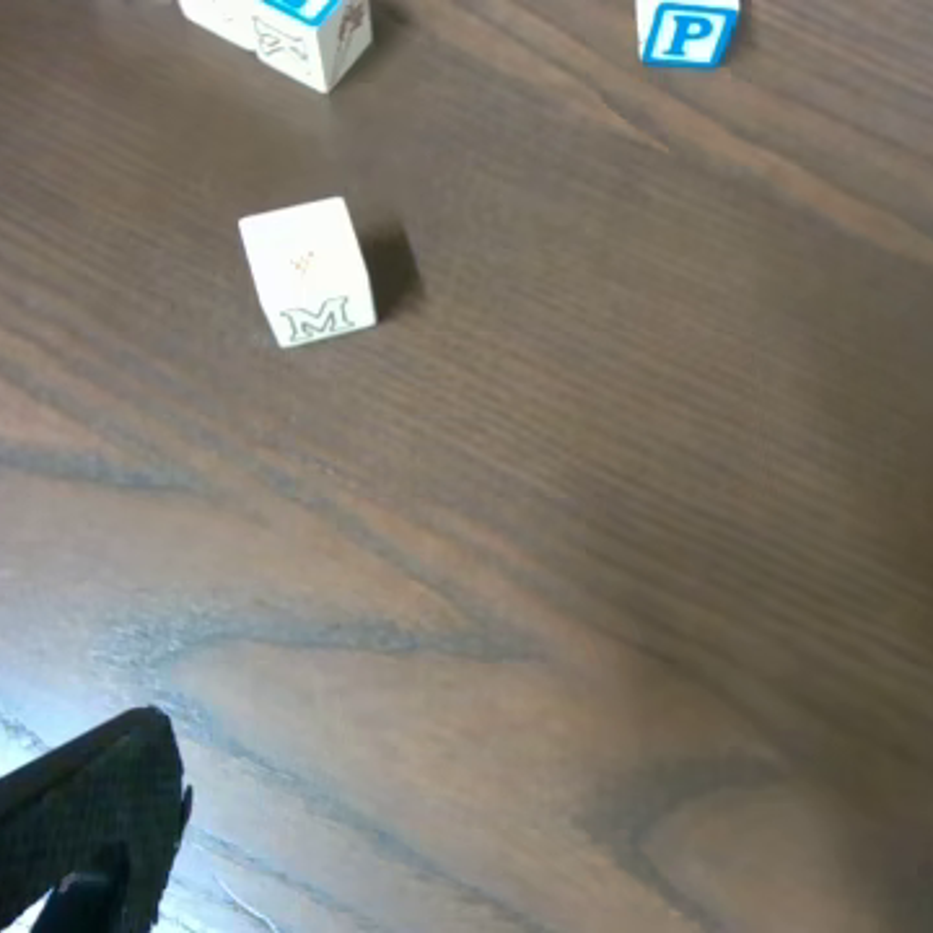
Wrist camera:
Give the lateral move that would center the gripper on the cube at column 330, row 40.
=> Left 8.2 centimeters.
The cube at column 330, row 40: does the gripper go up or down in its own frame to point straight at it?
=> Up.
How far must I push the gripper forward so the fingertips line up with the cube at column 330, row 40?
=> Around 23.0 centimeters.
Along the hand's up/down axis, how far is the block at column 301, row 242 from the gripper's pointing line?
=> Up 2.9 centimeters.
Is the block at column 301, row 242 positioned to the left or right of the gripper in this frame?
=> Left.
